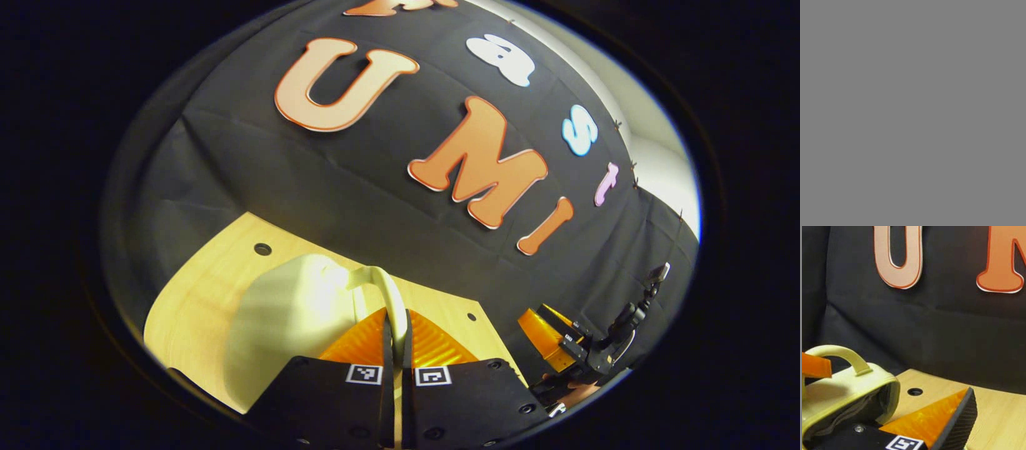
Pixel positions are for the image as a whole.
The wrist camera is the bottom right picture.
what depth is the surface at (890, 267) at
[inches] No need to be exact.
About 26 inches
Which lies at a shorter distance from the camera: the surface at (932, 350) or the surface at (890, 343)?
The surface at (932, 350)
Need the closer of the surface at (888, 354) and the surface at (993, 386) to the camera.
The surface at (993, 386)
